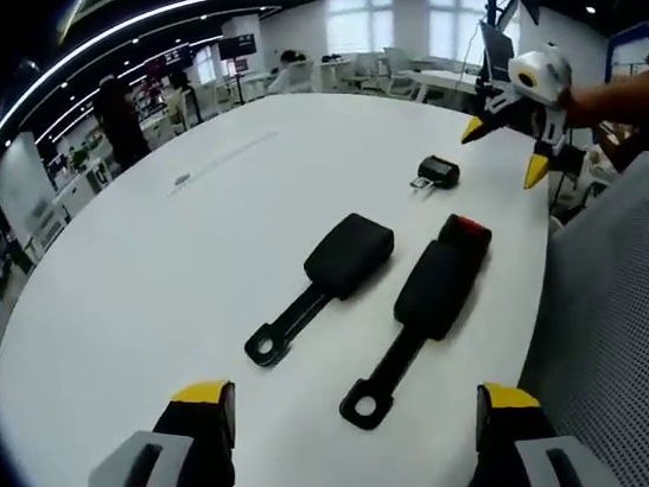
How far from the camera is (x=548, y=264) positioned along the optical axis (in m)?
0.214

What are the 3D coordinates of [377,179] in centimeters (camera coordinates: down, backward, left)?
(-8.6, -32.5, -7.0)

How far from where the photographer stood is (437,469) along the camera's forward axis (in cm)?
9.7

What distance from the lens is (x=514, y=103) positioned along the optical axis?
0.246m

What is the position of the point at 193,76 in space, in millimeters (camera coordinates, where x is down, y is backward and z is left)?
(-2232, -2478, 1793)

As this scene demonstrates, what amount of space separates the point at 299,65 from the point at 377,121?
230.5 centimetres

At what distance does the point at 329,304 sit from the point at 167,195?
0.373m

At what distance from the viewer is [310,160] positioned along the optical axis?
1.270 ft

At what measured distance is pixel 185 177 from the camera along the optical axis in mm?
425

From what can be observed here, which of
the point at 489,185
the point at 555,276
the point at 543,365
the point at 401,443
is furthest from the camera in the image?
the point at 489,185

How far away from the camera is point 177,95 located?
1617mm

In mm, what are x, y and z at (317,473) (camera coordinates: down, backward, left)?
(143, -109, 10)

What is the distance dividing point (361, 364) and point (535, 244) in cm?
24.2

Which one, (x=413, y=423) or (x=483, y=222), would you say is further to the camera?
(x=483, y=222)

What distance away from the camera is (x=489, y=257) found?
0.213 metres

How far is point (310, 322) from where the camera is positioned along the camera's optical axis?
191 millimetres

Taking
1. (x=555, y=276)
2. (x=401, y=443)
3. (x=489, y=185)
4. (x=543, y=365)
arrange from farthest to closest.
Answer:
(x=489, y=185)
(x=555, y=276)
(x=543, y=365)
(x=401, y=443)

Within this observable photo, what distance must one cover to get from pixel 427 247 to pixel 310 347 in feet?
0.402

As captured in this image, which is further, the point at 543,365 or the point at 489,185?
the point at 489,185

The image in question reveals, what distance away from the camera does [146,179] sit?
1.575ft

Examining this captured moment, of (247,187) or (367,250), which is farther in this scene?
(247,187)

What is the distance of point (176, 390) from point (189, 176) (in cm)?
39.1

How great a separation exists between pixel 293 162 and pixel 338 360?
1.035 feet
